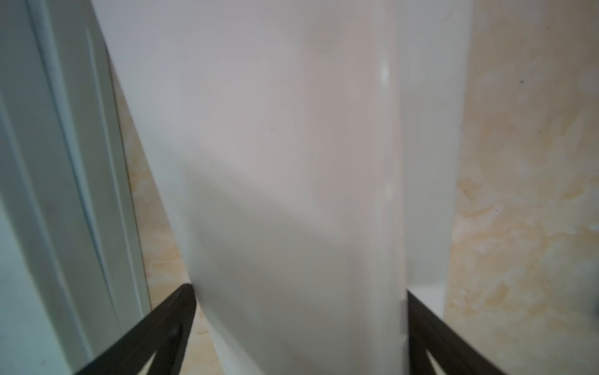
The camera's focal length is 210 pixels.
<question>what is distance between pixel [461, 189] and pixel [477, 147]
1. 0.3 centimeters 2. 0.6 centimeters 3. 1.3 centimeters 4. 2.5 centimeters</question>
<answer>4</answer>
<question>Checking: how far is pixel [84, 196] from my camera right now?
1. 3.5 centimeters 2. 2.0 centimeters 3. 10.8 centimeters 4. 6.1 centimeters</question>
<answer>3</answer>
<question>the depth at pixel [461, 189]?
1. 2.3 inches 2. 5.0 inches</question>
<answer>2</answer>
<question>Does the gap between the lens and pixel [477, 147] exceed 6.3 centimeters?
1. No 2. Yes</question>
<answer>2</answer>
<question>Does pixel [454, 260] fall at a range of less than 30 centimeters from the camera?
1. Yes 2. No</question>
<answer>1</answer>
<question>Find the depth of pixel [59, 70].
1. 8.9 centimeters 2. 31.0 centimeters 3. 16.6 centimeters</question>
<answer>1</answer>
